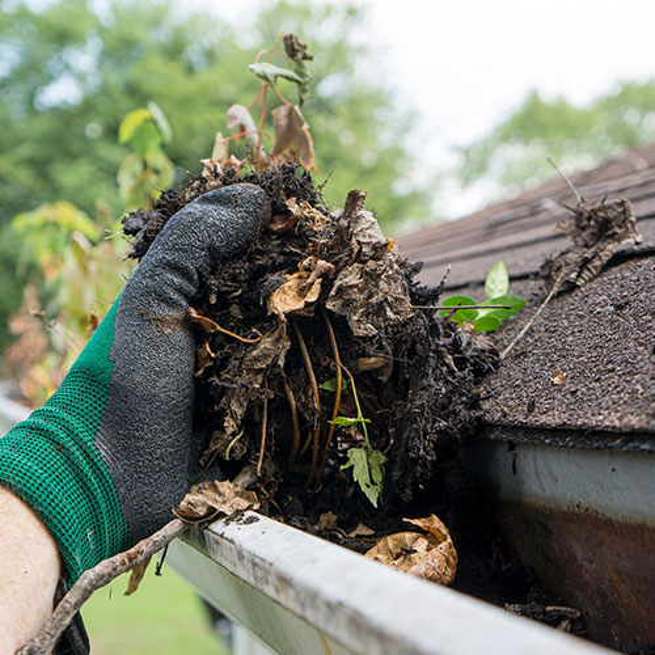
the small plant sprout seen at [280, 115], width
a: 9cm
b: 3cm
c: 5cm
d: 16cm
c: 5cm

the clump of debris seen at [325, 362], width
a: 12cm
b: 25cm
a: 12cm

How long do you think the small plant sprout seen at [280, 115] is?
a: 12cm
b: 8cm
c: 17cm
b: 8cm

